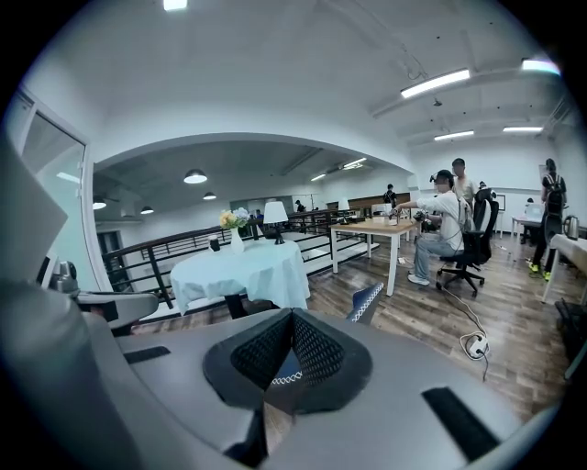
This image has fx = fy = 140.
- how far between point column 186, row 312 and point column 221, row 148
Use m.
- Just about 4.0 meters.
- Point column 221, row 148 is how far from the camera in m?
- I'd say 3.3 meters.
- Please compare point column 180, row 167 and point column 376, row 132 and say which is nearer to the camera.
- Point column 376, row 132 is nearer.
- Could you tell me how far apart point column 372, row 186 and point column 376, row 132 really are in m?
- approx 2.7 meters
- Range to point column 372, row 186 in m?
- Depth: 5.2 meters.
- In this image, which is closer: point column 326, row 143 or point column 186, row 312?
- Point column 186, row 312 is nearer.
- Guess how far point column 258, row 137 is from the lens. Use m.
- I'd say 1.7 meters.
